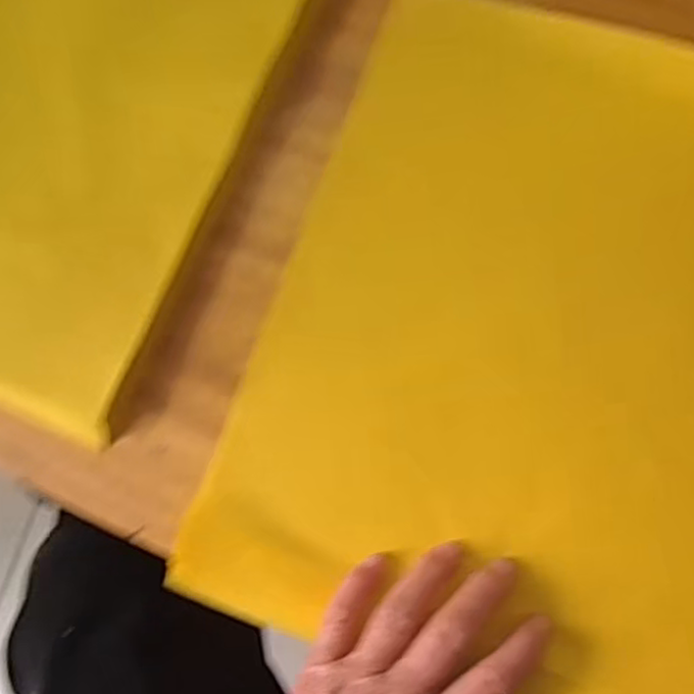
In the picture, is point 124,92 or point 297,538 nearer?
point 297,538

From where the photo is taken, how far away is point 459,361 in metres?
0.359

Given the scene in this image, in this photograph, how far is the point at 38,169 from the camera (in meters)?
0.418

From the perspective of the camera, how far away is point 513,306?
14.20 inches

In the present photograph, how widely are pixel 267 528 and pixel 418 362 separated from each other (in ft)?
0.354

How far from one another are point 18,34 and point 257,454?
0.859 ft

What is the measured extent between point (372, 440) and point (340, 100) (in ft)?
0.601

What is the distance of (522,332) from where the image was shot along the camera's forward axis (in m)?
0.358

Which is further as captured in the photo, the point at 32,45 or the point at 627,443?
the point at 32,45

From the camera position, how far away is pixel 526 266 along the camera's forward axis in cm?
36.4

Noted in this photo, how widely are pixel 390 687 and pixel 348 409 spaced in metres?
0.134

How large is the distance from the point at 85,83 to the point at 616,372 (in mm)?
310

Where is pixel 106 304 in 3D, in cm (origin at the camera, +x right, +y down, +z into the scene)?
(-12.1, -1.6, 39.2)

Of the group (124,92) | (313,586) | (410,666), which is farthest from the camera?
(124,92)

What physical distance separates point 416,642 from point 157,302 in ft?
0.703

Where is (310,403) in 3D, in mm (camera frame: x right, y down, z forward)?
(-17, 31, 362)

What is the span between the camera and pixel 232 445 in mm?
358

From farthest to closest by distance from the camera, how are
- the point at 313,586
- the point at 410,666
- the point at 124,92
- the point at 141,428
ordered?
the point at 124,92
the point at 141,428
the point at 313,586
the point at 410,666

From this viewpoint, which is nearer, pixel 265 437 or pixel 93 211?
pixel 265 437

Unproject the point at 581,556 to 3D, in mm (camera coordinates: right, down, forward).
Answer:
(109, 99, 327)

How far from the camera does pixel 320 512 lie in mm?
348

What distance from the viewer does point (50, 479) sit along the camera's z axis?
0.370m

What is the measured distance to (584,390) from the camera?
1.143 feet
